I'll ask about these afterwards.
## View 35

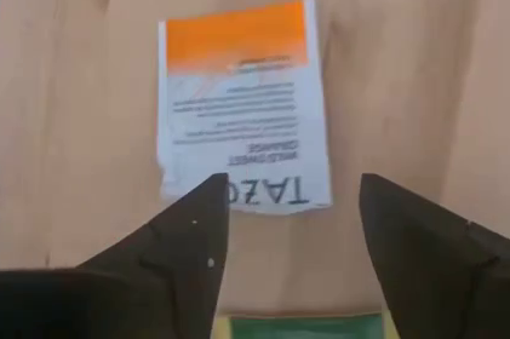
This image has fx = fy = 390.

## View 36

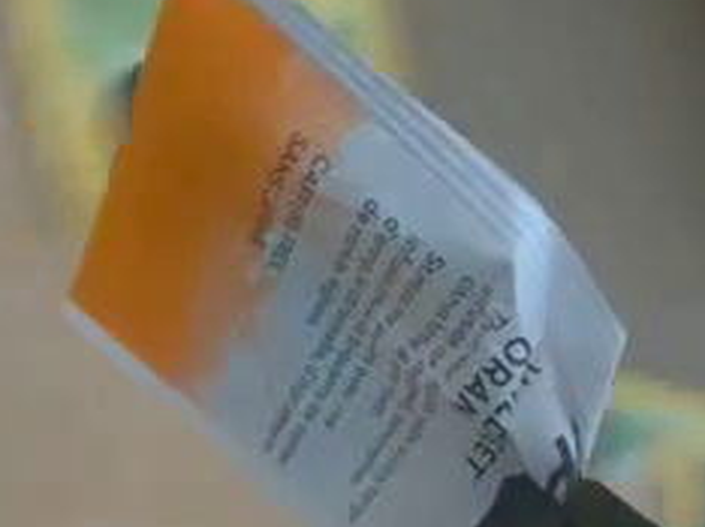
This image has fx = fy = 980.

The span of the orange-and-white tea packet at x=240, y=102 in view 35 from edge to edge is 6.4 centimetres.
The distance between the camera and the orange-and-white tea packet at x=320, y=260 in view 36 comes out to 10.2 centimetres.
